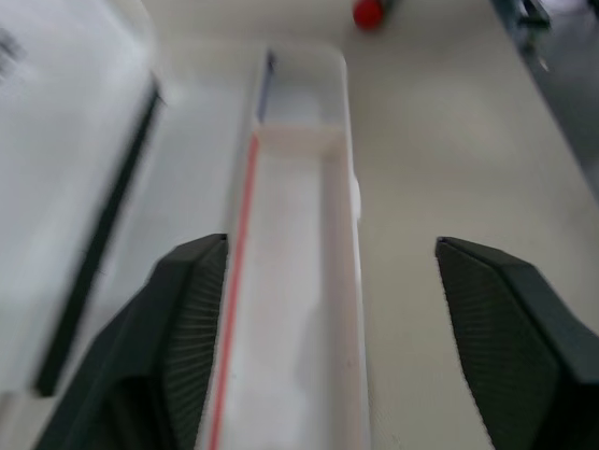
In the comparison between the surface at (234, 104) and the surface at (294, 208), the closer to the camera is the surface at (294, 208).
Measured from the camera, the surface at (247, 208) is 15.9 cm away.
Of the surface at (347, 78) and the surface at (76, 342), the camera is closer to the surface at (76, 342).
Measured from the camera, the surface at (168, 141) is 17.8 cm away.
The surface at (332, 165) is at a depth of 17.2 cm.
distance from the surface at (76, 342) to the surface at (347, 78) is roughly 16.0 cm
